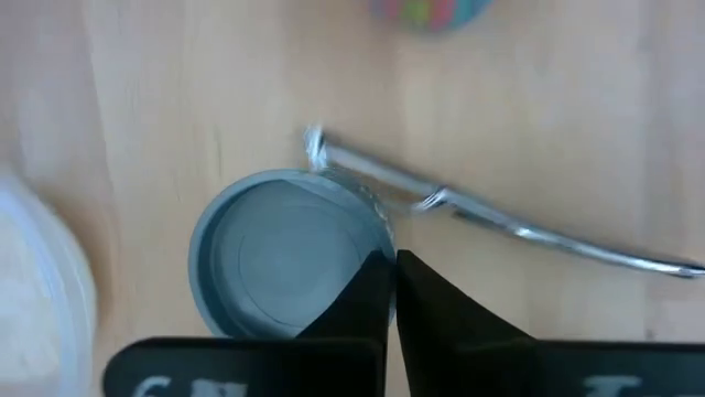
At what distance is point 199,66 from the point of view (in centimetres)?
16.0

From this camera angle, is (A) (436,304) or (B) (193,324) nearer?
(A) (436,304)

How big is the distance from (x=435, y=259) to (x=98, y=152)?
0.548ft

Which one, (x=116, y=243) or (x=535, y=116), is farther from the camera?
(x=116, y=243)

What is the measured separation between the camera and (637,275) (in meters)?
0.145

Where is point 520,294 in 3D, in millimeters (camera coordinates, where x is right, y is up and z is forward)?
(71, -40, 152)

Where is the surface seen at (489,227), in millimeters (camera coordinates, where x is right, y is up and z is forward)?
(52, -10, 138)

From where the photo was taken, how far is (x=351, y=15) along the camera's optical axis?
0.488 feet

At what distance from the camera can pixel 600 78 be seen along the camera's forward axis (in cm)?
13.9

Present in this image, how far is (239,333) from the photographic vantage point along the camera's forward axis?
0.402ft

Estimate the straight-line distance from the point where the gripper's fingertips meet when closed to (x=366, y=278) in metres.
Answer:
0.027

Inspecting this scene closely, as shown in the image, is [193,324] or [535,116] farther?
[193,324]

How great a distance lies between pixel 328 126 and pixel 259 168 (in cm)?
3.7

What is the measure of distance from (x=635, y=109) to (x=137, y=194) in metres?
0.220

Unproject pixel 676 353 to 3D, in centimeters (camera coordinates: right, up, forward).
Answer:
(3.2, -1.5, 3.5)

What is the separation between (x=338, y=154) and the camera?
14.5 centimetres

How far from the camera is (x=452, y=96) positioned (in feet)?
0.483

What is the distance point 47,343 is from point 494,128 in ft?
0.763

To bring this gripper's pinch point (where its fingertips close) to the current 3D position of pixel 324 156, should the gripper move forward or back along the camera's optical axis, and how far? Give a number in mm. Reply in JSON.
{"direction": "forward", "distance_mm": 36}

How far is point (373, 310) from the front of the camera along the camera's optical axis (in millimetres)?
68

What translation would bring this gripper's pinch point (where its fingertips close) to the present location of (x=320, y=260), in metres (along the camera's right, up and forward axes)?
(-0.022, 0.000, 0.010)

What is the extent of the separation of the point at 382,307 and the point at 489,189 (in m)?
0.097

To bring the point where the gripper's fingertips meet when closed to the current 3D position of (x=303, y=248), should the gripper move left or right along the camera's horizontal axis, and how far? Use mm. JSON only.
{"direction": "left", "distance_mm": 28}

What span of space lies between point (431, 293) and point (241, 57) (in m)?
0.134

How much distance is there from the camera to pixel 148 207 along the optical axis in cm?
17.1

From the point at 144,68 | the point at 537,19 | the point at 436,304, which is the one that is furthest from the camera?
the point at 144,68

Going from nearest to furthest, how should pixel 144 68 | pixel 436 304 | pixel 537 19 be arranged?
pixel 436 304, pixel 537 19, pixel 144 68
